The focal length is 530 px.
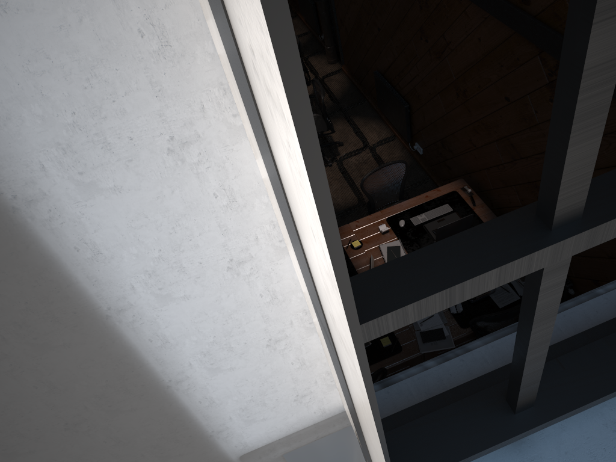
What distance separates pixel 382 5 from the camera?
6510 mm

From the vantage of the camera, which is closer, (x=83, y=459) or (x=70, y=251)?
(x=70, y=251)

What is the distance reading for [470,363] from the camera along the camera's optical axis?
1.91 metres

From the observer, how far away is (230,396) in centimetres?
161

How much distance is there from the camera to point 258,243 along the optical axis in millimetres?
1219

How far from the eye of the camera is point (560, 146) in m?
0.83

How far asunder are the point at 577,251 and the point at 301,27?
10457 mm

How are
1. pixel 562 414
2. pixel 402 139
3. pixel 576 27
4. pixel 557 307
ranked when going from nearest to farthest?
1. pixel 576 27
2. pixel 557 307
3. pixel 562 414
4. pixel 402 139

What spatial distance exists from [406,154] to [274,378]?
6218 millimetres

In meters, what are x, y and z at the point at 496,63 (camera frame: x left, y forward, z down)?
(-1.61, 4.56, -1.43)

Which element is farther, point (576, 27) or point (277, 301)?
point (277, 301)

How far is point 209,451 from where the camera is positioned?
180 cm

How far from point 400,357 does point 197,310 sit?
360cm

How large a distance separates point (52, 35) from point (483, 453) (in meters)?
1.44

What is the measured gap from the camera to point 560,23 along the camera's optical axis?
360 cm

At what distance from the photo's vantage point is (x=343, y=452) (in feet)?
7.14

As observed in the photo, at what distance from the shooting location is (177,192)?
1.05 metres

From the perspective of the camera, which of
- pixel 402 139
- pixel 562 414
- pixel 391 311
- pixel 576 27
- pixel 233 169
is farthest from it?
pixel 402 139

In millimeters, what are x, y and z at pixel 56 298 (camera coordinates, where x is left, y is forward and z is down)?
(534, 1131, 142)

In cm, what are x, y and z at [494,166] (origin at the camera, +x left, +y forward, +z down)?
(-186, 534, -64)

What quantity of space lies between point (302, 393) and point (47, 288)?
3.02 ft

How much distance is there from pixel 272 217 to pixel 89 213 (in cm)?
38

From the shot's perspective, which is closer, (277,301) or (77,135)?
(77,135)
